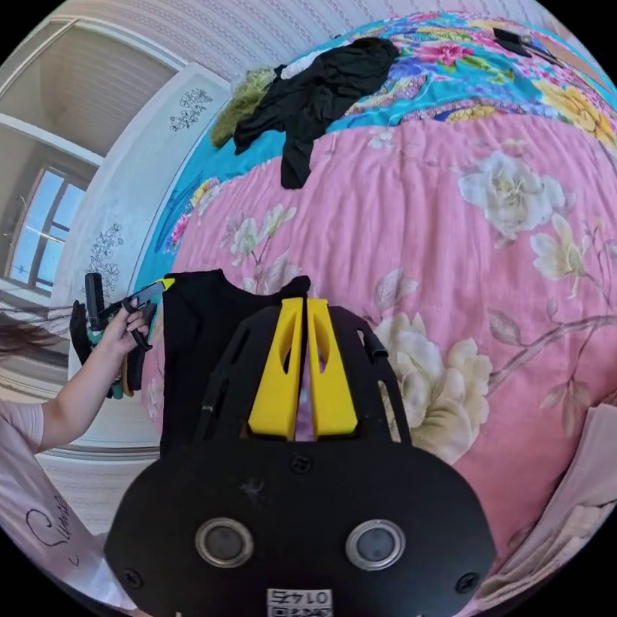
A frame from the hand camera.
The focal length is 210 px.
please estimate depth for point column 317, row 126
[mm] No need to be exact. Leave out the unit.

393

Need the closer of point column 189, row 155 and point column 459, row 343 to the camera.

point column 459, row 343

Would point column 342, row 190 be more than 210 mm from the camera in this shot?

Yes

